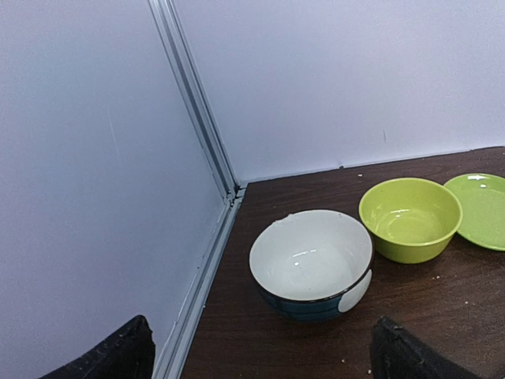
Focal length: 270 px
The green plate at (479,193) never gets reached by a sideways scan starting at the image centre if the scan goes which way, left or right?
left
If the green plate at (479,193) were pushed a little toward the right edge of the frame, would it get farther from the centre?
yes
